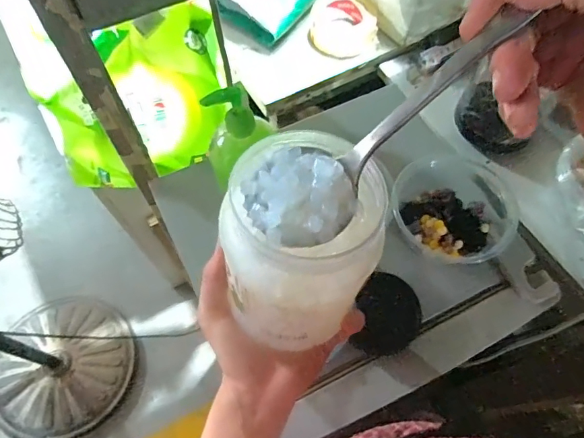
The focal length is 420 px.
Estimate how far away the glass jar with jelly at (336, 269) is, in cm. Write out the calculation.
Endpoints: (303, 130), (303, 350)
Actual size ≈ 14.0 cm
Size in pixels = 350 - 130 = 220 px
Distance = focal length * actual size / size in pixels = 420 * 14.0 / 220 = 26.7 cm
